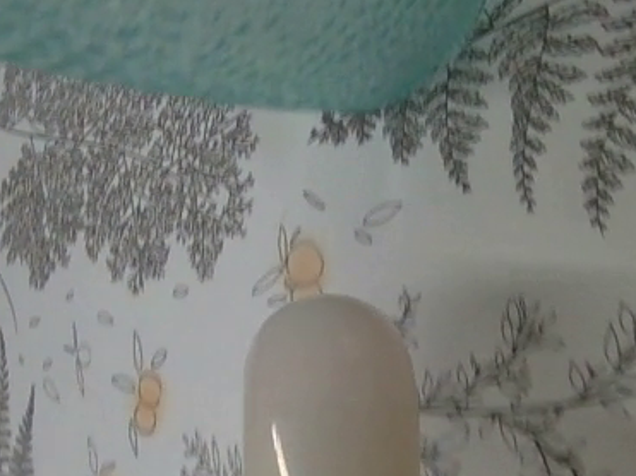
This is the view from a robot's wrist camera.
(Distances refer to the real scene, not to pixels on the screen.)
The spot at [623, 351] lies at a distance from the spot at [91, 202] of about 6.0 inches.
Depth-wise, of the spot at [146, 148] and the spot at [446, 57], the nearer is the spot at [446, 57].
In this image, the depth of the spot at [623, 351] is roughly 4.2 inches.
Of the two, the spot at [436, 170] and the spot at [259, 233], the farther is the spot at [259, 233].
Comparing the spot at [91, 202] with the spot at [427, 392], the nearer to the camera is the spot at [427, 392].
